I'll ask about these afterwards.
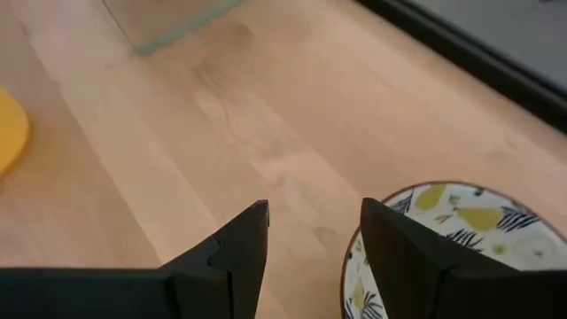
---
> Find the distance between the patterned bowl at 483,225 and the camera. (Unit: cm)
about 16.4cm
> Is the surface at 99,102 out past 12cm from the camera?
yes
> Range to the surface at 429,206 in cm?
about 16.9cm
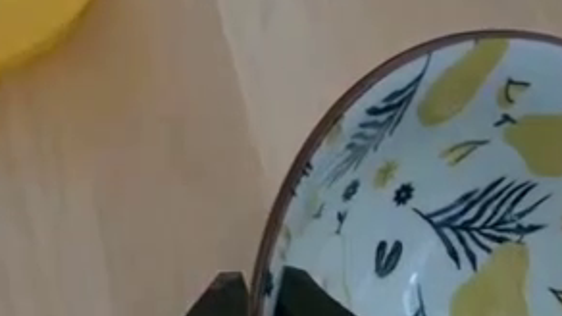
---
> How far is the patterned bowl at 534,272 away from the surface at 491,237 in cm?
about 1.2cm
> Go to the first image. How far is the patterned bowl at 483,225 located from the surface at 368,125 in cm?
about 11.0cm
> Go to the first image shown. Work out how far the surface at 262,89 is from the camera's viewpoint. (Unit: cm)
about 26.3cm
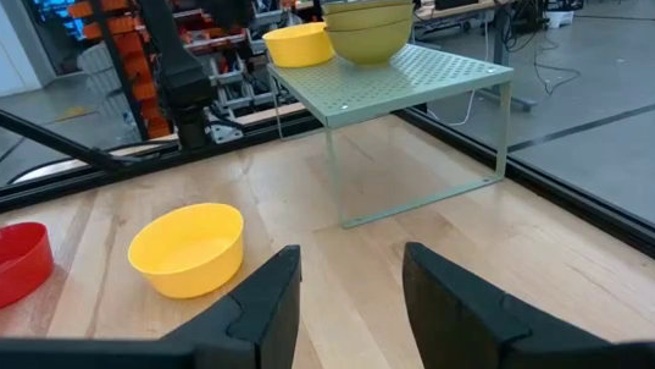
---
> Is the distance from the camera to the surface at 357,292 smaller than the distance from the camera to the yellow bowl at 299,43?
yes
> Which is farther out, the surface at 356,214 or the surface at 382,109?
the surface at 356,214
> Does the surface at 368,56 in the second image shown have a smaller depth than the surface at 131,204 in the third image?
yes
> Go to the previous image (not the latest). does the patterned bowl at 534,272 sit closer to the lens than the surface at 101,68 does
yes
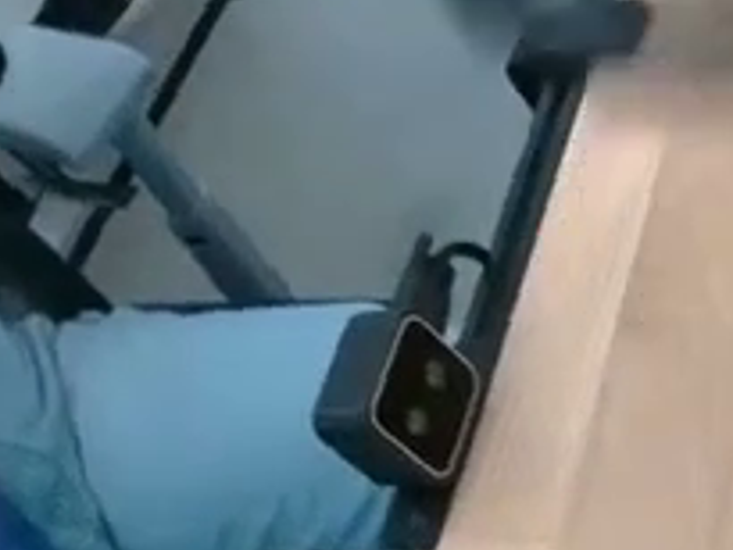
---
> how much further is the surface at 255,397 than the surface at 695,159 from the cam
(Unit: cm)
about 38.3cm
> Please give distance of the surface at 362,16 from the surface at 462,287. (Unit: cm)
about 183.3cm
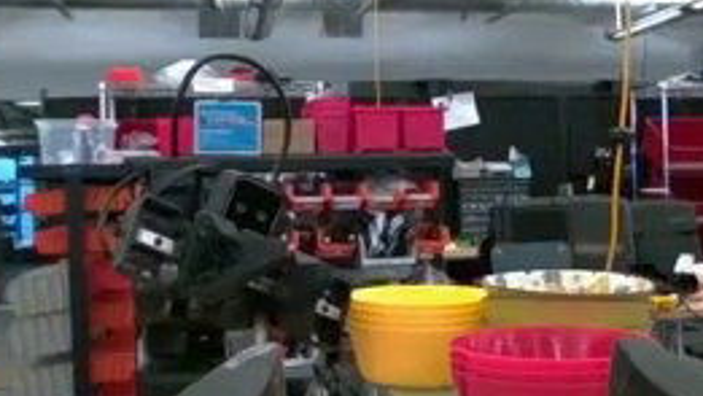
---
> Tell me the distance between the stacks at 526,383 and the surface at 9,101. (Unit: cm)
about 523.4cm
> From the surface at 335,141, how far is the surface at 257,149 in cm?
about 21.7cm
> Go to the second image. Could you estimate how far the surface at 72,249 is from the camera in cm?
about 15.9cm
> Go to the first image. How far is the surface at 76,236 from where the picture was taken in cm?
about 21.0cm
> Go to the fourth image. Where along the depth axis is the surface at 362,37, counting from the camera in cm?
about 214.8cm
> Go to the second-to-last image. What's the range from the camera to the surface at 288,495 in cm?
about 78.3cm
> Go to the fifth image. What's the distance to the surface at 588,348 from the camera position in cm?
about 54.2cm
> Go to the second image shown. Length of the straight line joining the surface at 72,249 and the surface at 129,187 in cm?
about 2.3cm
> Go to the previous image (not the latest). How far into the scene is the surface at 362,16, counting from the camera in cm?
about 219.1cm
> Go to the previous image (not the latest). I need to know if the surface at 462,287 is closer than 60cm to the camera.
yes
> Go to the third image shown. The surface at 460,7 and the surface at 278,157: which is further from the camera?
the surface at 460,7
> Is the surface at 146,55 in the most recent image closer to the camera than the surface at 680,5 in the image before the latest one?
no
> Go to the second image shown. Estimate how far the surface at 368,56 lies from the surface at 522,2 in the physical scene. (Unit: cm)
about 5.6cm
